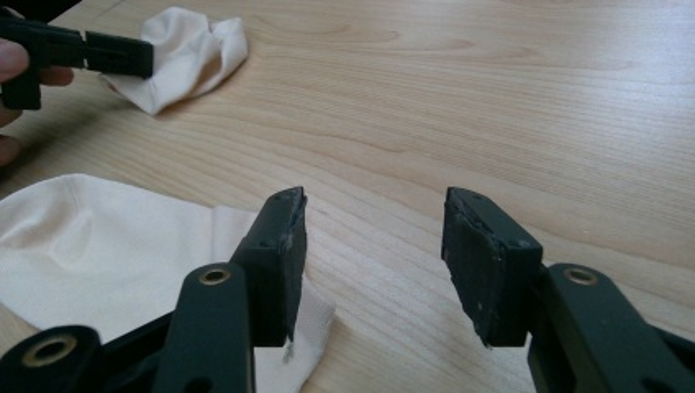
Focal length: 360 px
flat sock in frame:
yep
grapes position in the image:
can't see any grapes
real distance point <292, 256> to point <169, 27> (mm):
264
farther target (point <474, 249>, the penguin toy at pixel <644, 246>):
not visible
